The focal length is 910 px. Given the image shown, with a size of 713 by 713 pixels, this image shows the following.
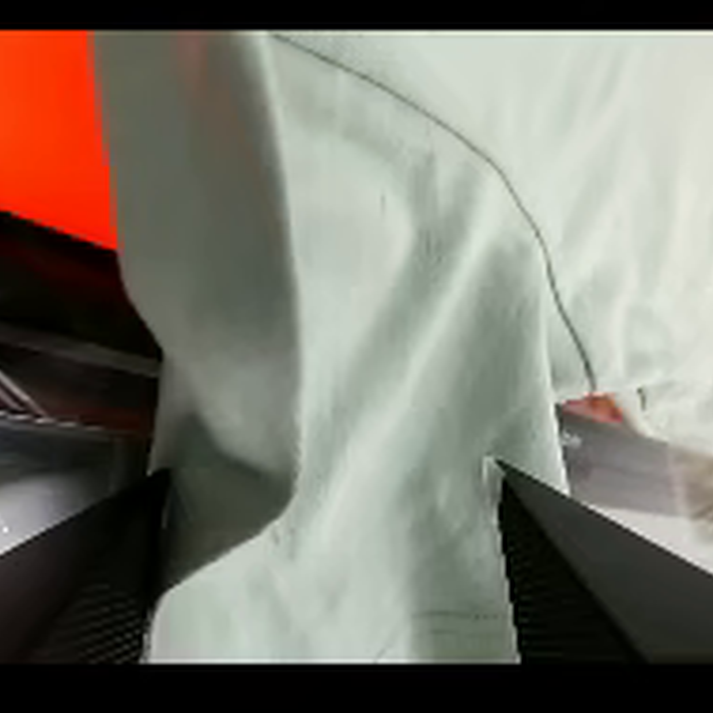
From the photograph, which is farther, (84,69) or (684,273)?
(684,273)

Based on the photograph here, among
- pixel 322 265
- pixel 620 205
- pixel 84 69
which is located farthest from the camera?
pixel 620 205

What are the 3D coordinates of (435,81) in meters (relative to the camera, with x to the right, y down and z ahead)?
(0.016, -0.054, 0.179)

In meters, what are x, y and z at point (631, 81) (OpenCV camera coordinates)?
(0.069, -0.069, 0.230)

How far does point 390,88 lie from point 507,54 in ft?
0.114

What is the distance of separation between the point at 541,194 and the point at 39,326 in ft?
0.429

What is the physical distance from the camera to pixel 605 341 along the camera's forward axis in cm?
26.7

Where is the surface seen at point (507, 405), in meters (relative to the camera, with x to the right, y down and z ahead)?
(0.039, 0.013, 0.234)

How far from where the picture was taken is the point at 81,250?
0.137 meters

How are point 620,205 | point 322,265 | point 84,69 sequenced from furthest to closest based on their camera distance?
point 620,205 > point 322,265 > point 84,69

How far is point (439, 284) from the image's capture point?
20.5 centimetres

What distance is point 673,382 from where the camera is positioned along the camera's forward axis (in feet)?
1.098

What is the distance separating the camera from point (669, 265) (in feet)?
0.954

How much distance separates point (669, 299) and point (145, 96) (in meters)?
0.216

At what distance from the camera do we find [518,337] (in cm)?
23.1

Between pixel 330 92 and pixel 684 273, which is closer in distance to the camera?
pixel 330 92

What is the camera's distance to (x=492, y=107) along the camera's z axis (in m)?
0.195

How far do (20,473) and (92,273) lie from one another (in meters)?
0.036

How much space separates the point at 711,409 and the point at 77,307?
0.304 metres

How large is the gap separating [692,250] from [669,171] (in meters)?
0.043

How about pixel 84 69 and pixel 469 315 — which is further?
pixel 469 315

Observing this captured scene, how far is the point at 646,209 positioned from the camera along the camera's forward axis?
0.264 meters

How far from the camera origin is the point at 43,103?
0.404ft
